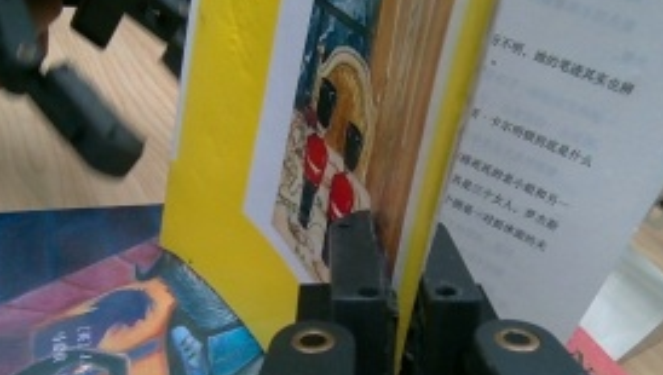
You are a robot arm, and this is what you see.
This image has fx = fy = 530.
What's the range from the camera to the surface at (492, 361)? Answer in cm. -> From the viewpoint of this photo, the surface at (492, 361) is 6.4cm away.
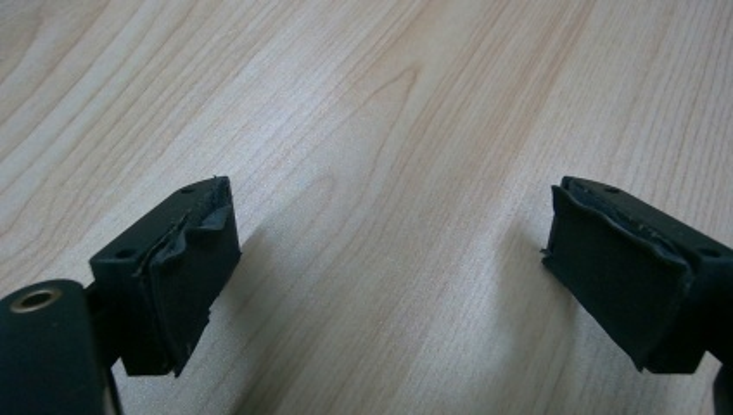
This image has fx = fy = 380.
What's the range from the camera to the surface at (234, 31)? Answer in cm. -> From the viewpoint of this photo, the surface at (234, 31) is 13.2cm away.
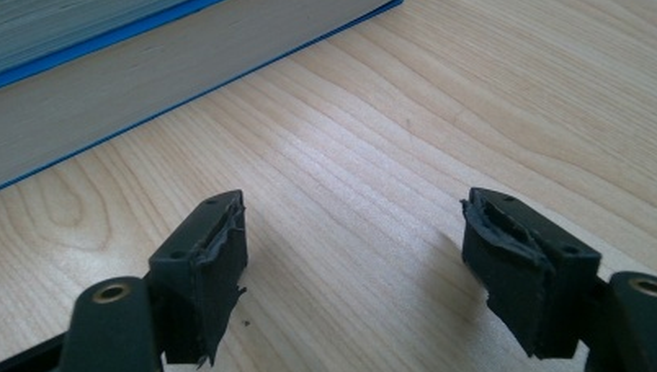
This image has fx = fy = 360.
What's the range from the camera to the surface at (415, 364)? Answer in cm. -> From the viewpoint of this photo, the surface at (415, 364) is 9.2cm away.
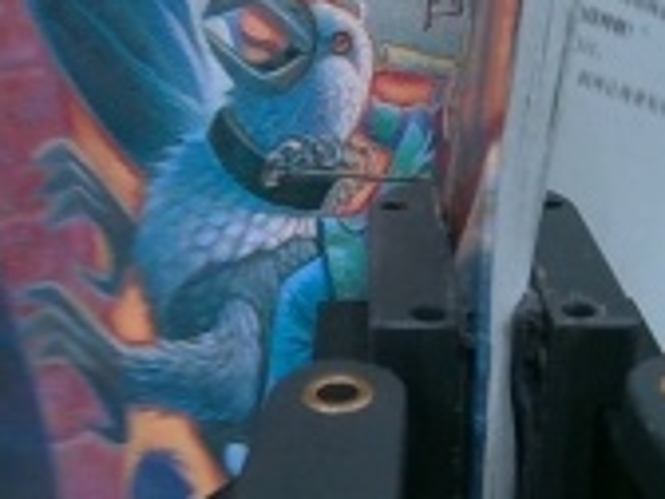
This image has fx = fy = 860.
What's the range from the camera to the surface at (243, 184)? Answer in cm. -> From the viewpoint of this photo, the surface at (243, 184) is 14.8cm away.
